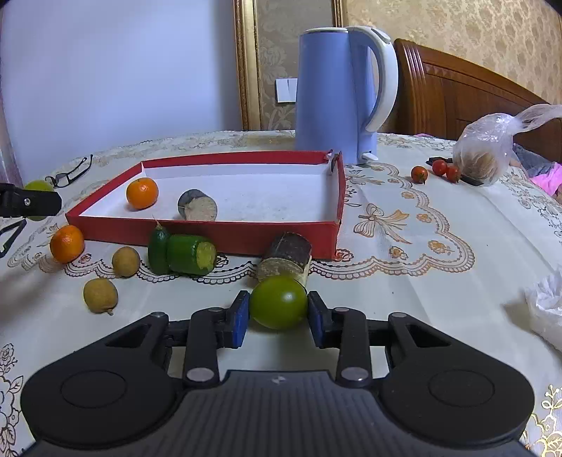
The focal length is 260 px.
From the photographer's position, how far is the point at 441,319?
5.91 inches

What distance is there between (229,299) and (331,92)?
0.334 m

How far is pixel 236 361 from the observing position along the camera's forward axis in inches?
5.50

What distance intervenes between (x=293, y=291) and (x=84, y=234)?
10.52 inches

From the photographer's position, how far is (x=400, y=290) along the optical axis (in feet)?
0.585

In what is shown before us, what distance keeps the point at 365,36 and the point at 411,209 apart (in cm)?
25.5

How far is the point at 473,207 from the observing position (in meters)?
0.277

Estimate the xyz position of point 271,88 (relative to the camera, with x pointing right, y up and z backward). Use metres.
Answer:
(-0.021, 0.516, -0.830)

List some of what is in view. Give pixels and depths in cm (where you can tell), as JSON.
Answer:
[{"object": "cut cucumber", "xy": [183, 253], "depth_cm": 19.3}, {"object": "white tissue", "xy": [547, 302]}, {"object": "blue kettle", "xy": [337, 94], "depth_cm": 35.4}, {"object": "plastic bag", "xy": [485, 153], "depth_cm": 29.6}]

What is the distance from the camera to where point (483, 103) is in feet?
2.836

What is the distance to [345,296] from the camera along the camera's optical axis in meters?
0.179

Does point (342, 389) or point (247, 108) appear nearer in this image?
point (342, 389)

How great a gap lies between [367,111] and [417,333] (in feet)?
1.226

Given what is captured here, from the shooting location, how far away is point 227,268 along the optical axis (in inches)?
8.34

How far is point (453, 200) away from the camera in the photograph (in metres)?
0.293

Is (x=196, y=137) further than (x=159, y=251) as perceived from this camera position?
Yes

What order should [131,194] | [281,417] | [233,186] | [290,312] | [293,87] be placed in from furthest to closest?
1. [293,87]
2. [233,186]
3. [131,194]
4. [290,312]
5. [281,417]

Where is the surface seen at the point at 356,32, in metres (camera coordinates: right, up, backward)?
(0.116, 0.295, -0.289)
